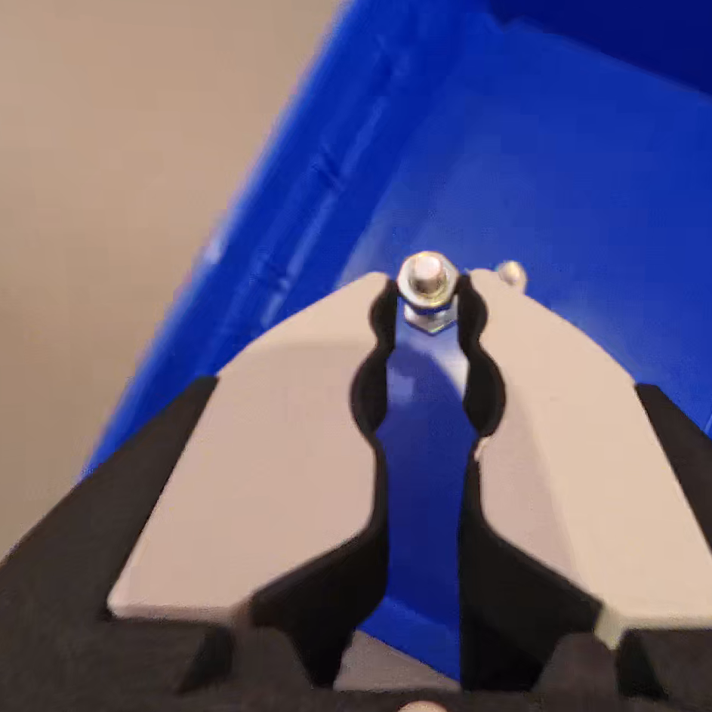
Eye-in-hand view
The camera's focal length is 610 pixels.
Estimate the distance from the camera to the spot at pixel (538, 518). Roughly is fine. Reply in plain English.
Somewhere near 3 inches.
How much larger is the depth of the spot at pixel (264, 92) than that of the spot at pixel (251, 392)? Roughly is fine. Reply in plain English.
Something like 9 inches.
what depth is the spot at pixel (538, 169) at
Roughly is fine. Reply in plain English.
About 11 inches.
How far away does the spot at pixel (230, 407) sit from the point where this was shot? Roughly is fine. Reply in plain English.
4 inches, roughly.
